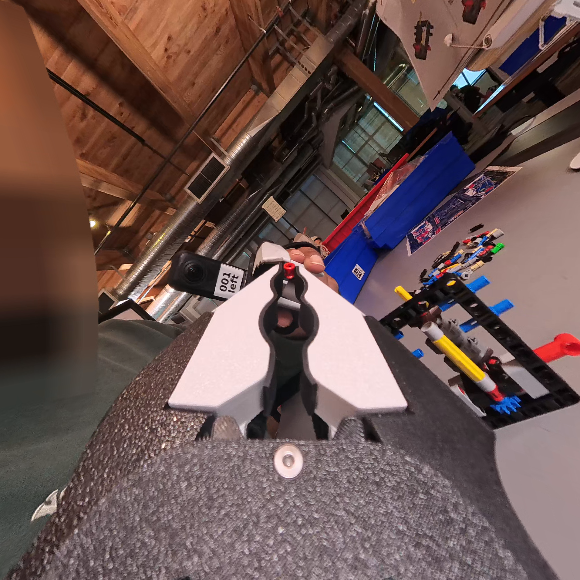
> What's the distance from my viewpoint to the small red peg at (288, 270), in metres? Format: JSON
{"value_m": 0.13}
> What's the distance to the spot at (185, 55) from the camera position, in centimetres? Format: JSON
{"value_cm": 278}
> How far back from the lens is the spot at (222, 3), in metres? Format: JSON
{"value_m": 2.67}
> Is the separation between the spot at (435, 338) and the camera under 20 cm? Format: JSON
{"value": true}
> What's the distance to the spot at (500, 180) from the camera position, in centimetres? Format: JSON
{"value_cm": 40}
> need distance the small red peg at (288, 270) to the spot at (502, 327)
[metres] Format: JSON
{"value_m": 0.11}
